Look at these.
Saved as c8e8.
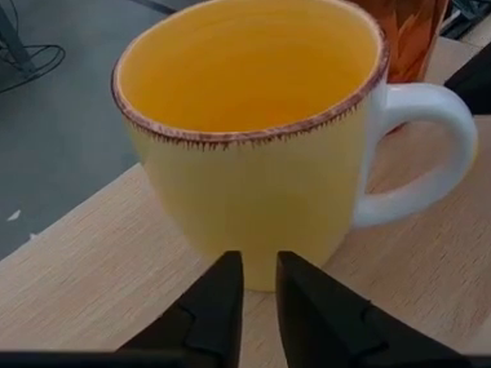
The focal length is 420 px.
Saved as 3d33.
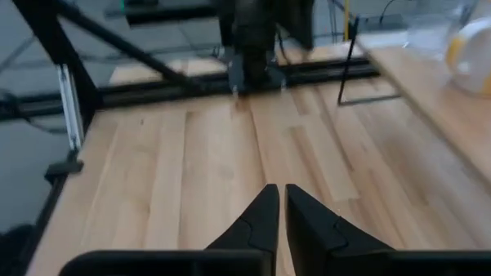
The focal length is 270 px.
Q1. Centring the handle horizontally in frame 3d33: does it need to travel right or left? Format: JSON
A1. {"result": "left"}

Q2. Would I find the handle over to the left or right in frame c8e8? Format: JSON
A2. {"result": "right"}

